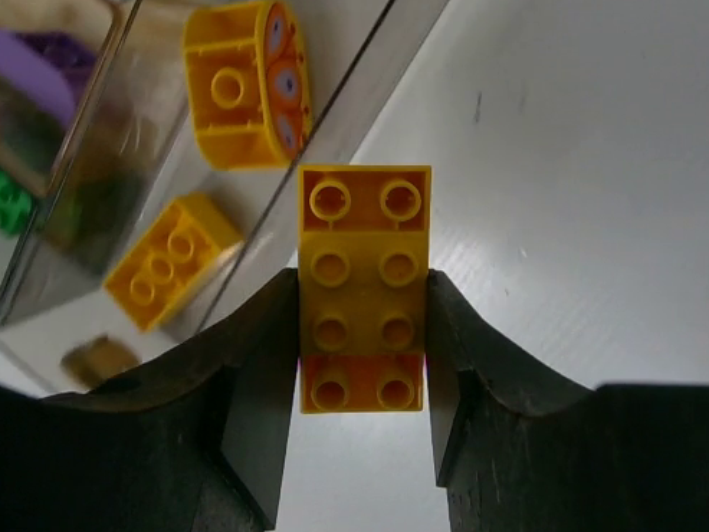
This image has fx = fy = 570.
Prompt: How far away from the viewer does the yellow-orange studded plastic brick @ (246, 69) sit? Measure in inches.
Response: 8.0 in

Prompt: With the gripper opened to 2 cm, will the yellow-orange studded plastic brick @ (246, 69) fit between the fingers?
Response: no

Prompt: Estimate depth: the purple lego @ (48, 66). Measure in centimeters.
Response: 23.8 cm

